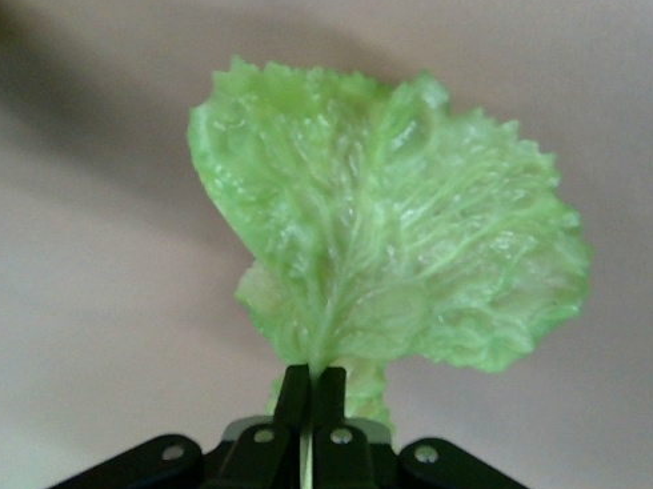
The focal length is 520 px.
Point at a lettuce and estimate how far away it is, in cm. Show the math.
Location: (407, 228)
Edge pixels: (326, 70), (455, 363)
Apparent size = sqrt((455 - 326)^2 + (363 - 70)^2) = 320 px
Physical size ≈ 10.4 cm
Distance = focal length * physical size / apparent size = 520 * 10.4 / 320 = 16.9 cm
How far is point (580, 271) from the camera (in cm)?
16.0
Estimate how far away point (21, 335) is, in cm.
28.1
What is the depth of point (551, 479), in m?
0.286
